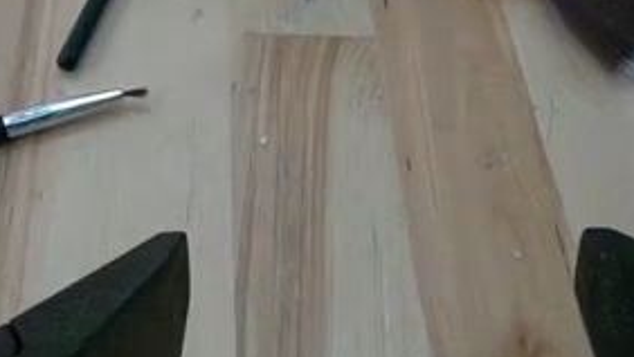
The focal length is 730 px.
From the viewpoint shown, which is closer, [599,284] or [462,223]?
[599,284]

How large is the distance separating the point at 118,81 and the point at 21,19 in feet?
0.112

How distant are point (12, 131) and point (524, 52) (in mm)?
145

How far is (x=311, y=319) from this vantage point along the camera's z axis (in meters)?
0.167

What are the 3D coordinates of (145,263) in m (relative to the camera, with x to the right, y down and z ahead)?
(-0.022, 0.011, 0.093)

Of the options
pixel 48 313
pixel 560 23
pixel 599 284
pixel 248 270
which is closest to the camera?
pixel 48 313

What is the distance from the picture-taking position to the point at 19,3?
19.9cm

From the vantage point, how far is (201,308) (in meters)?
0.164

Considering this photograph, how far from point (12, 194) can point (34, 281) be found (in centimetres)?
2.3

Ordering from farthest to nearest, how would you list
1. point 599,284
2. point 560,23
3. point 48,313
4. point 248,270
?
point 560,23
point 248,270
point 599,284
point 48,313

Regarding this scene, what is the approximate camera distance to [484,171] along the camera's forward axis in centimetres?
19.3

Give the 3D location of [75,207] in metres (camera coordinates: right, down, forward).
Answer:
(-0.057, 0.007, 0.172)

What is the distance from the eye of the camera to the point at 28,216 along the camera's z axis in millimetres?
169

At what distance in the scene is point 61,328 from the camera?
0.074 meters

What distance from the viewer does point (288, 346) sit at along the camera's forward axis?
0.163m

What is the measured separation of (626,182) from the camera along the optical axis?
0.198 meters

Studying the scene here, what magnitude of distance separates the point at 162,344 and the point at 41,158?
0.325 feet

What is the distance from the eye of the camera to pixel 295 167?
0.186m

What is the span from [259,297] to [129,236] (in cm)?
3.3

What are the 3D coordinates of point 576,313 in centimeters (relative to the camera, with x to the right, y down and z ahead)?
(6.2, 3.2, 17.7)

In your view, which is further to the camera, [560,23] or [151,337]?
[560,23]

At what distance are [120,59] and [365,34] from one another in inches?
2.75
